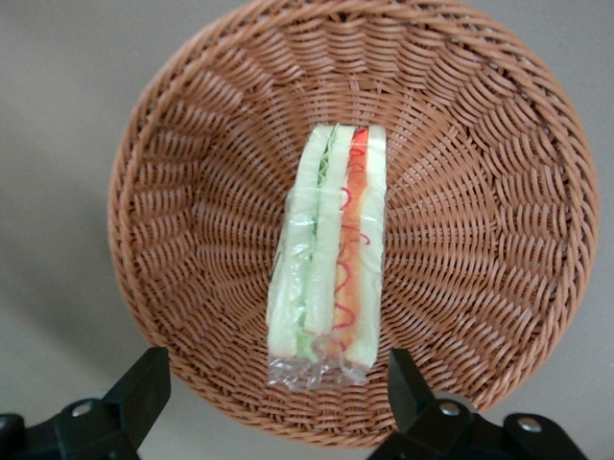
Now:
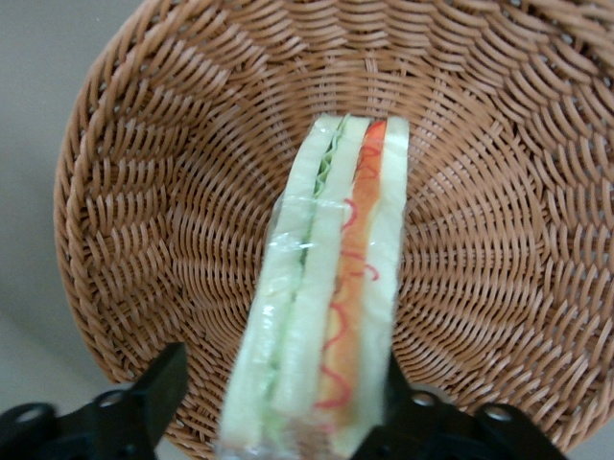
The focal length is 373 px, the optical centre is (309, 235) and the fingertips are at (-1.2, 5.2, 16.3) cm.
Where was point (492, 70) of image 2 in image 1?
[445, 88]
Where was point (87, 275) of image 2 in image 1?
[133, 256]
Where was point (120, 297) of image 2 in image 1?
[157, 276]
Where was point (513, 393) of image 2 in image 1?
[478, 344]
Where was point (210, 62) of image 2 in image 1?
[230, 86]
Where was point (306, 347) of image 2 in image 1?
[324, 288]
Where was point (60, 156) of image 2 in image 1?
[116, 161]
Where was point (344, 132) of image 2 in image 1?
[336, 138]
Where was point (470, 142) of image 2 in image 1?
[433, 143]
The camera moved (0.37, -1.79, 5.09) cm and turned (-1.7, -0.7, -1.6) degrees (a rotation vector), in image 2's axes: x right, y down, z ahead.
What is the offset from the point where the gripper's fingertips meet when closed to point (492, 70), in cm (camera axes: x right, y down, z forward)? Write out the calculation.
Match in image 1: (445, 88)
Lens distortion: small
Corrected for the turn = (445, 88) rotated by (1.7, 0.7, 1.6) degrees = (456, 78)
Parallax in x = 456 - 492 = -36 px
Pixels from centre = 456 - 309 = 147 px
Depth = (focal length × move right - pixels from centre × move ahead) / parallax = (373 × 0.37 - 147 × 5.09) / (-36) = (138.01 - 748.23) / (-36) = -610.22 / (-36) = 17.0 cm
Right of the camera = (x - centre x) × depth / focal length = (492 - 309) × 17.0 / 373 = 8.3 cm
Down from the camera = (y - centre y) × depth / focal length = (70 - 235) × 17.0 / 373 = -7.5 cm
Offset = (right, down, depth) - fingertips = (8.3, -7.5, 17.0) - (-1.2, 5.2, 16.3) = (9.5, -12.7, 0.7) cm
Would closing now pinch that exact spot? no
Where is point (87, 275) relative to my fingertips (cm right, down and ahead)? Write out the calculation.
Match in image 1: (133, 256)
Lens distortion: small
Corrected for the turn = (133, 256) rotated by (1.7, 0.7, 1.6) degrees = (138, 240)
Parallax in x = 138 - 87 = 51 px
Pixels from centre = 138 - 309 = -171 px
Depth = (focal length × move right - pixels from centre × move ahead) / parallax = (373 × 0.37 - (-171) × 5.09) / 51 = (138.01 - (-870.39)) / 51 = 1008.4 / 51 = 19.8 cm
Right of the camera = (x - centre x) × depth / focal length = (87 - 309) × 19.8 / 373 = -11.8 cm
Down from the camera = (y - centre y) × depth / focal length = (275 - 235) × 19.8 / 373 = 2.1 cm
Offset = (right, down, depth) - fingertips = (-11.8, 2.1, 19.8) - (-1.2, 5.2, 16.3) = (-10.6, -3.1, 3.5) cm
Would closing now pinch that exact spot? no
